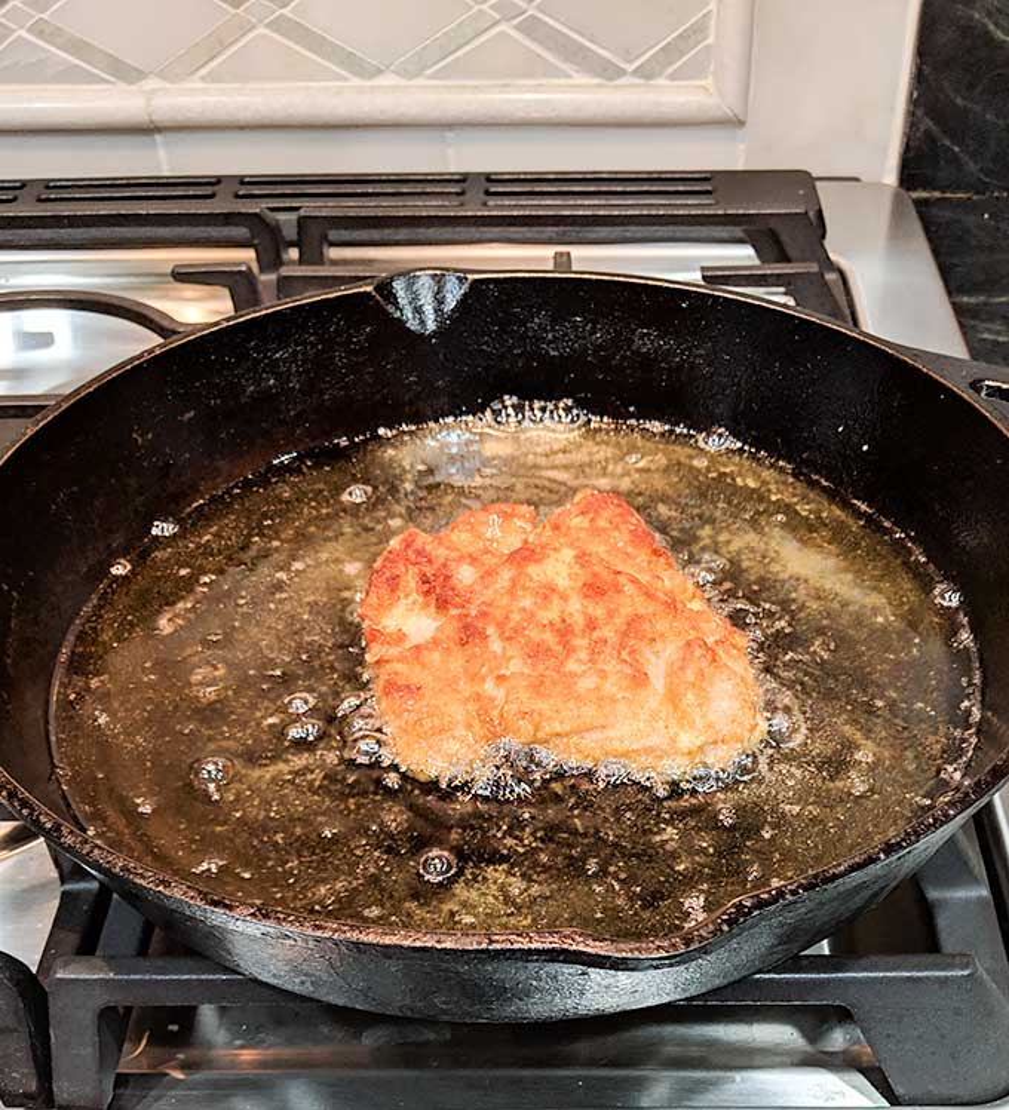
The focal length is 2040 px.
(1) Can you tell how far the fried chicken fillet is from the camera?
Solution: 58.3 centimetres
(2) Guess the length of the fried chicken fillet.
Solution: 11.5 centimetres
